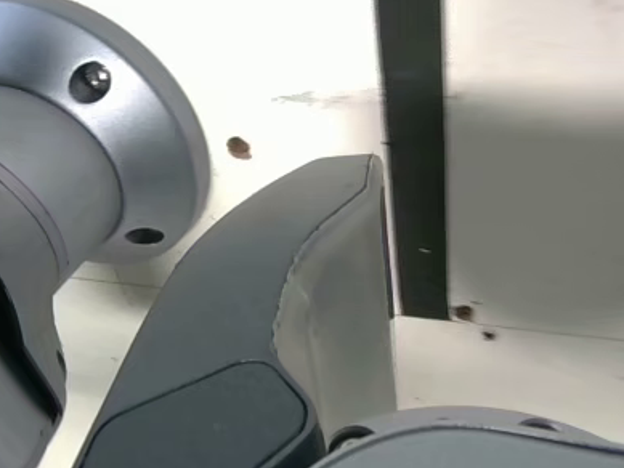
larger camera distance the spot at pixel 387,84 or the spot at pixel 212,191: the spot at pixel 212,191
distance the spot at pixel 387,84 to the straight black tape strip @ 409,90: 0.3 inches
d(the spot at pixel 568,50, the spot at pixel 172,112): 4.9 inches
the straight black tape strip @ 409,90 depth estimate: 7.4 inches
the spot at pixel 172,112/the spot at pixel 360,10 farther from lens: the spot at pixel 172,112
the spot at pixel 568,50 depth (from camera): 6.5 inches
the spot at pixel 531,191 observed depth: 7.7 inches
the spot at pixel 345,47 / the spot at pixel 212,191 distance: 3.2 inches
